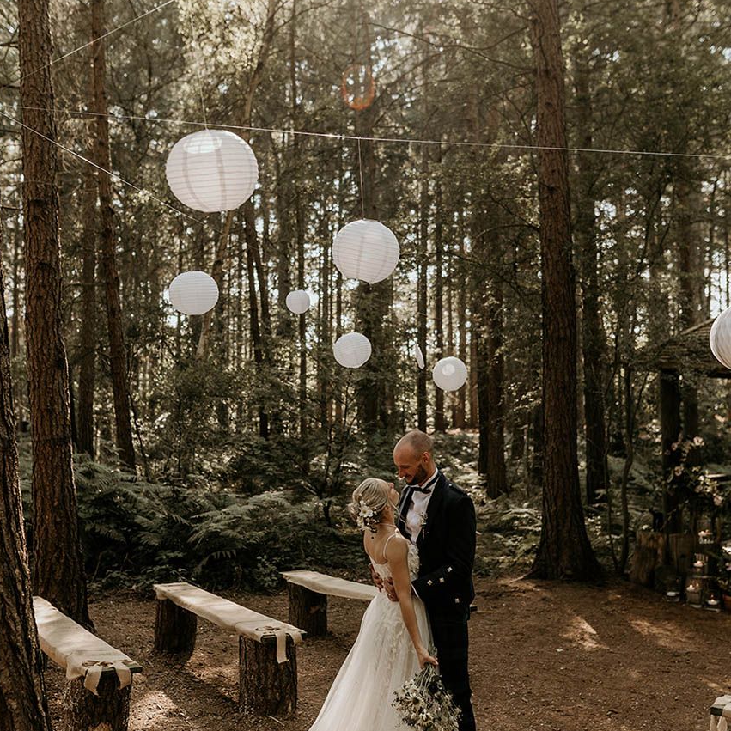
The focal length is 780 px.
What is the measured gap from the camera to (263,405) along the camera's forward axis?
11.7m

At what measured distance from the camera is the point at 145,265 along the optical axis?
17.2 meters

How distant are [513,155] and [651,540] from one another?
6.85m

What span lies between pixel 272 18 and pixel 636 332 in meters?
8.10

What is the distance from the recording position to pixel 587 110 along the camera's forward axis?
12.4 m

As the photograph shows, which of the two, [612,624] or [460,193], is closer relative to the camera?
[612,624]

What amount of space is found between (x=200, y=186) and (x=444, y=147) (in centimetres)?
1288

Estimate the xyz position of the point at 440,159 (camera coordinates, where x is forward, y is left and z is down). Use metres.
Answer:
(15.92, -1.52, -4.19)

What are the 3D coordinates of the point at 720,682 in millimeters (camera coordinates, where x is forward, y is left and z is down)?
(6060, -2740, 2448)

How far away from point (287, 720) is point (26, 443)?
9.69 meters

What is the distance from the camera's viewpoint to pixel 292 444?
11.7 meters

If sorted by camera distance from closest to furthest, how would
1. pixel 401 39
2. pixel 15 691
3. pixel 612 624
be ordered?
pixel 15 691, pixel 612 624, pixel 401 39

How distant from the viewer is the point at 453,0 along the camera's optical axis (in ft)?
42.4

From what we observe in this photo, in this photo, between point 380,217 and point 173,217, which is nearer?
point 173,217

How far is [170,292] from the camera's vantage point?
8.56 meters

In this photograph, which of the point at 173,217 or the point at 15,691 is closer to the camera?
the point at 15,691

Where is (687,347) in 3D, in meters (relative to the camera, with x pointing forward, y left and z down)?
(8.69, -3.57, -0.20)

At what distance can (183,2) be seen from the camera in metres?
12.3

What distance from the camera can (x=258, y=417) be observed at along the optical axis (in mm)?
13680

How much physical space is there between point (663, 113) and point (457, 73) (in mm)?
6220

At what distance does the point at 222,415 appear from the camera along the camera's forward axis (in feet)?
39.2

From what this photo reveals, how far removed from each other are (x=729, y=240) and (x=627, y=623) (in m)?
15.0

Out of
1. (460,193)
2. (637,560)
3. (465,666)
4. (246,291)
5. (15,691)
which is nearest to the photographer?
(15,691)
